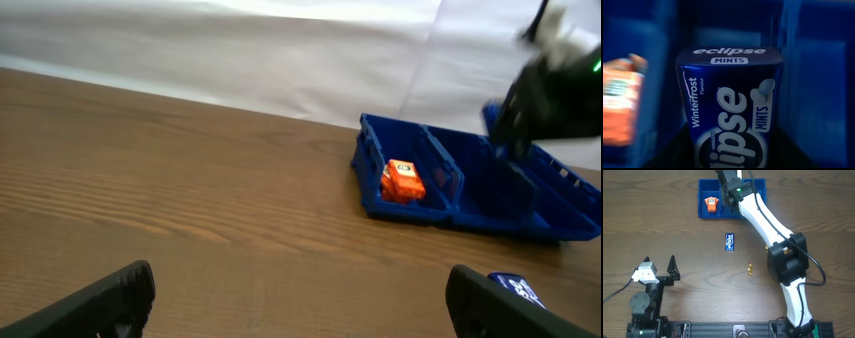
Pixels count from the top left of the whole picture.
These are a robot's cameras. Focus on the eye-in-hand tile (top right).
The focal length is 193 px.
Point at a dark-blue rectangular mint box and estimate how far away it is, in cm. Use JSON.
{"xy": [730, 103], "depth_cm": 6.9}
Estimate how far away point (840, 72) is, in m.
0.224
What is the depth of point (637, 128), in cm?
12.9
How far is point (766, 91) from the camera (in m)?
0.069
